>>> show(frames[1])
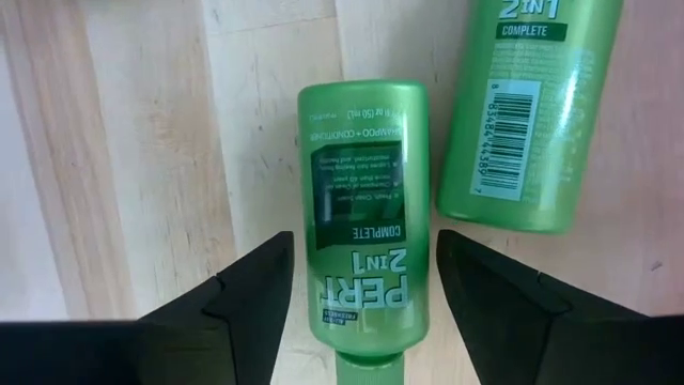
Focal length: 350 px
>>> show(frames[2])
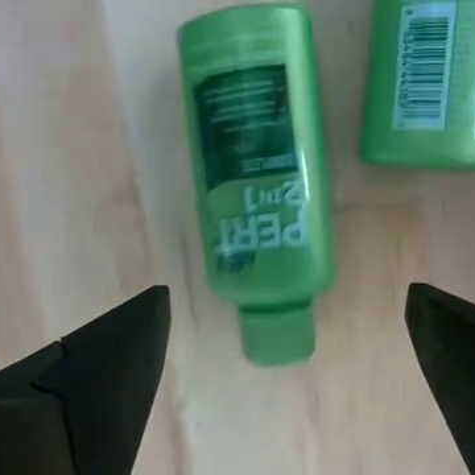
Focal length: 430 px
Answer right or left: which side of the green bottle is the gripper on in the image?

left

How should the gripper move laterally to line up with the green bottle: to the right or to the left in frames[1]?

right

